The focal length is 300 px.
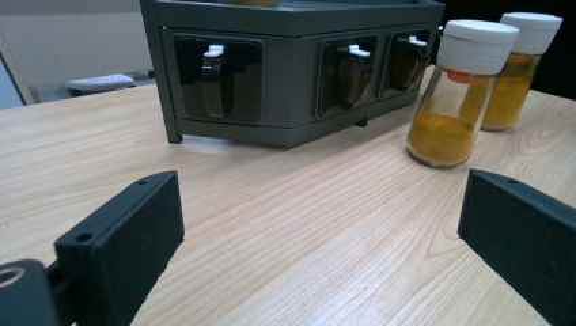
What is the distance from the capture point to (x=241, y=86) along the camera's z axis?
0.301 metres

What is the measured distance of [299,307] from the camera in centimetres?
18.2

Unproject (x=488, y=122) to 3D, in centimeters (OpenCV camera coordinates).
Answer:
(27.1, -5.5, 39.6)

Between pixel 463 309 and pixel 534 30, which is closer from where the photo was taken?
pixel 463 309

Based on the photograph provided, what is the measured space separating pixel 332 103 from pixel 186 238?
0.712 feet

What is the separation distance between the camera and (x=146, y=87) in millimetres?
509

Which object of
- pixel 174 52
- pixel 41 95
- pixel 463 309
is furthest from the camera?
pixel 41 95

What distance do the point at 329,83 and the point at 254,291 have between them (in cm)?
22.9

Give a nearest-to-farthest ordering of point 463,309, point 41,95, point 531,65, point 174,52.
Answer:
1. point 463,309
2. point 174,52
3. point 531,65
4. point 41,95

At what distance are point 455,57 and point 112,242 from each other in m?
0.303

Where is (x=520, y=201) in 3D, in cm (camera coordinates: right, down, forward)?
(6.1, 1.0, 7.7)

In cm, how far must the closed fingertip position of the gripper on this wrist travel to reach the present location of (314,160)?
21.4

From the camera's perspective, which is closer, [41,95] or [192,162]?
[192,162]

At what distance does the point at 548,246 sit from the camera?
0.071 metres

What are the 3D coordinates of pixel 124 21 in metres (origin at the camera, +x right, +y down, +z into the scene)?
(-0.759, -0.661, 1.357)

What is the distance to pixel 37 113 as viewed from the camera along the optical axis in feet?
1.339

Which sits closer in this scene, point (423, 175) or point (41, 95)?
point (423, 175)

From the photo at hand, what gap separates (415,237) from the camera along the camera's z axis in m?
0.234

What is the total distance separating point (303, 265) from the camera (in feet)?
0.683

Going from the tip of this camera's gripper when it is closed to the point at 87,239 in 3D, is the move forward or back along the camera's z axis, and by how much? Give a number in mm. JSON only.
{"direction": "back", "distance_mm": 52}

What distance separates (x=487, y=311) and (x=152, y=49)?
34.5cm

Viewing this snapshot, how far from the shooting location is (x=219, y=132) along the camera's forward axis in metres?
0.336

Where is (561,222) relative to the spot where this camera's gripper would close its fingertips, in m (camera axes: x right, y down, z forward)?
(0.053, 0.006, -0.046)

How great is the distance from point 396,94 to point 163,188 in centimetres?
40.4

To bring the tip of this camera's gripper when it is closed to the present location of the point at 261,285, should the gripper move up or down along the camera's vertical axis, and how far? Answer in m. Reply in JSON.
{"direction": "down", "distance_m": 0.073}

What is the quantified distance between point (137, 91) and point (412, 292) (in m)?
0.493

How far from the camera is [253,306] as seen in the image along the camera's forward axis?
18.1 centimetres
